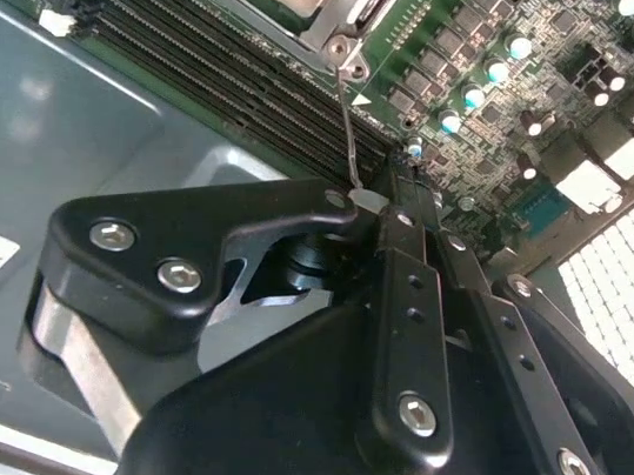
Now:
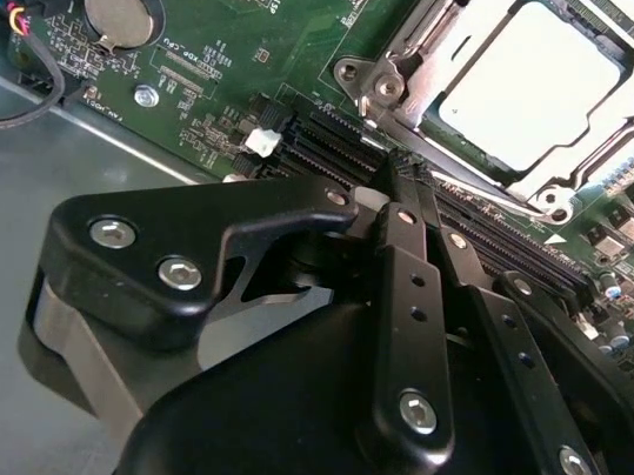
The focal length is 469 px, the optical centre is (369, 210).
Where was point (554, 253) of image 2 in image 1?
[363, 115]
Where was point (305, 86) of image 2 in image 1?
out of view
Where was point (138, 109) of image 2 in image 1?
out of view
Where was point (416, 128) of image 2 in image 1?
out of view
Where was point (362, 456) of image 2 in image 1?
on the gripper
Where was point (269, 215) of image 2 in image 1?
on the gripper
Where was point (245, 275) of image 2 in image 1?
on the gripper
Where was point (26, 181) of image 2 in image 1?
out of view
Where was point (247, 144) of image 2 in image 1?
out of view
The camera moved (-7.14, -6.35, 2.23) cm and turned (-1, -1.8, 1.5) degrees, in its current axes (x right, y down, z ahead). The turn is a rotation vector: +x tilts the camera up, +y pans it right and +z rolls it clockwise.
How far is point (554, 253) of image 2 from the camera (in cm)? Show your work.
Match in image 1: (363, 115)
Lens distortion: small
Without the rotation = (363, 115) rotated by (1, 1.8, -1.5) degrees = (375, 106)
Shift in x = 375 - 554 = -179 px
Pixels from centre = 375 - 369 = 6 px
Depth = (focal length · move right - pixels from centre · move ahead) / shift = (469 · (-7.14) - 6 · 2.23) / (-179) = (-3348.66 - 13.38) / (-179) = -3362.04 / (-179) = 18.8 cm
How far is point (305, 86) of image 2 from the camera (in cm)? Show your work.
Match in image 1: out of view, so can't triangulate
Depth ≈ 15.2 cm
